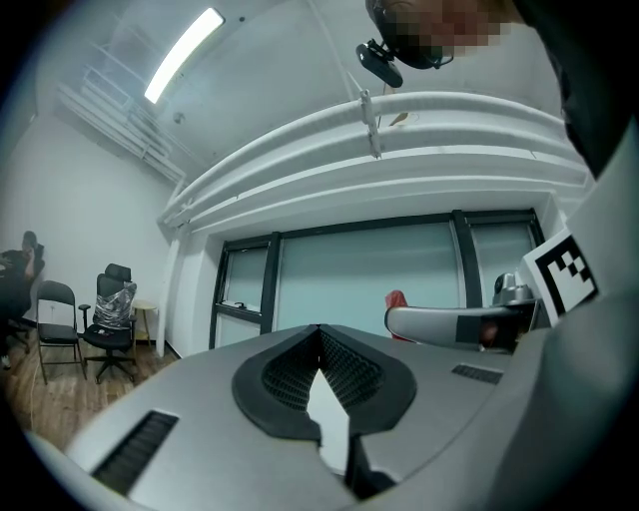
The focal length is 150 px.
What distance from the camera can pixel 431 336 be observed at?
0.294 feet

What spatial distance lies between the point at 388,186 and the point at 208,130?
8.497 feet

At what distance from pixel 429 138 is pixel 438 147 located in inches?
8.54

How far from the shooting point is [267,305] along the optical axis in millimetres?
1330

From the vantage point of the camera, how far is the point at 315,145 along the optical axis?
2.717ft

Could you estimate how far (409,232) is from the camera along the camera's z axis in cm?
111.8

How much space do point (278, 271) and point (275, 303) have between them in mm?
319

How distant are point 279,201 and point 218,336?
1884 mm

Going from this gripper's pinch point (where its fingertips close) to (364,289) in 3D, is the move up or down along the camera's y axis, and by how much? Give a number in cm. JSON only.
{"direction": "down", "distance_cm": 22.8}

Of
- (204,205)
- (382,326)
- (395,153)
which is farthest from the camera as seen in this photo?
(204,205)

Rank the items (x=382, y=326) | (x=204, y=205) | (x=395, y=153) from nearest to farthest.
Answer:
(x=395, y=153) → (x=382, y=326) → (x=204, y=205)

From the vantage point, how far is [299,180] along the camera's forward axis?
1116mm

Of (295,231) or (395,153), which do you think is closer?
(395,153)

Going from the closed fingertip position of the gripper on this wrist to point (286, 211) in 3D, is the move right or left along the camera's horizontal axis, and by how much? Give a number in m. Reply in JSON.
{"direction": "left", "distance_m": 0.295}

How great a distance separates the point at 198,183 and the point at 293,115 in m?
1.428

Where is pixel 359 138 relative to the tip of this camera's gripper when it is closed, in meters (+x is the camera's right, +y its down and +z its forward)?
(0.222, -0.722, 0.619)

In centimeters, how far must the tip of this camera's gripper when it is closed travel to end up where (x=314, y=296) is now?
122.2

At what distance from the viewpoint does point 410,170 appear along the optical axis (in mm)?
897

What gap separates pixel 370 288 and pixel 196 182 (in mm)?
1788

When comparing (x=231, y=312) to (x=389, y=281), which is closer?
(x=389, y=281)

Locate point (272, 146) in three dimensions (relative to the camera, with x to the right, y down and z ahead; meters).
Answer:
(-0.292, -0.660, 0.784)

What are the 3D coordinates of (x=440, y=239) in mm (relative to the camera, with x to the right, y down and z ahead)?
(951, -119, 1002)

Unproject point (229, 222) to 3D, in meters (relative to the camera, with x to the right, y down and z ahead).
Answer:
(-1.044, -0.369, 1.565)

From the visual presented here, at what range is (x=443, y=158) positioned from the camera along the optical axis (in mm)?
744

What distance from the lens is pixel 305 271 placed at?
139.1 cm

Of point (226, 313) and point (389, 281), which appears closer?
point (389, 281)

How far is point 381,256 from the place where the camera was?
1.157 m
